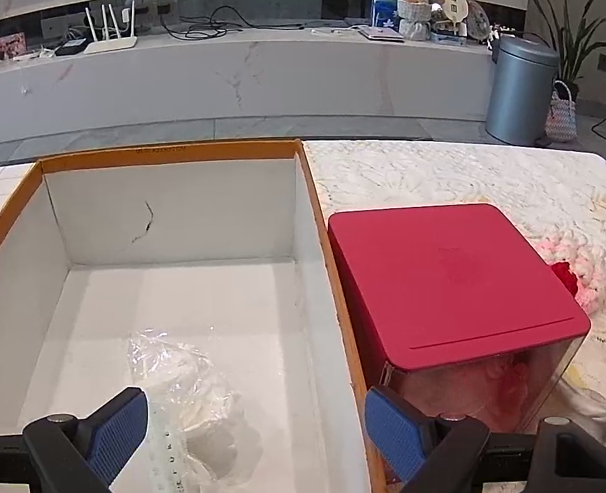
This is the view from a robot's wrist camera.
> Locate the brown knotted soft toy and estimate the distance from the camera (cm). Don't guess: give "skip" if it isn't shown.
skip
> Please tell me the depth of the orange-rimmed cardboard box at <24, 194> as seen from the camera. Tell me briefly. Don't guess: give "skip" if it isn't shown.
Around 31.0 centimetres.
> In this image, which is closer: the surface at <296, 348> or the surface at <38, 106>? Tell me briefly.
The surface at <296, 348> is closest.
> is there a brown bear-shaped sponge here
No.
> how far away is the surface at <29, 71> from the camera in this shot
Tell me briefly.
Somewhere near 151.8 centimetres.
